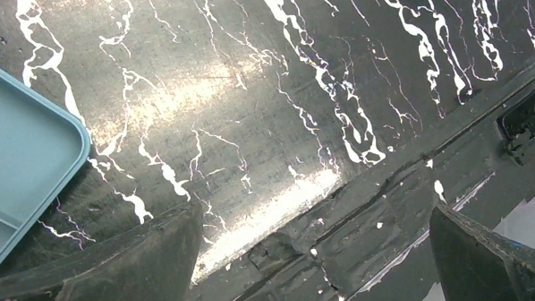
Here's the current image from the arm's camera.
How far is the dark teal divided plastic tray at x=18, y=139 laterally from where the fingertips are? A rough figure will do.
21 cm to the left
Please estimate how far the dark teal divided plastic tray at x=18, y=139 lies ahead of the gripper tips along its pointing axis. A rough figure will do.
10 cm
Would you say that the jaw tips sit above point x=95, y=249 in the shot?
yes
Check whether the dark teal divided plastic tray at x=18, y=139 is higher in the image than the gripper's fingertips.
yes
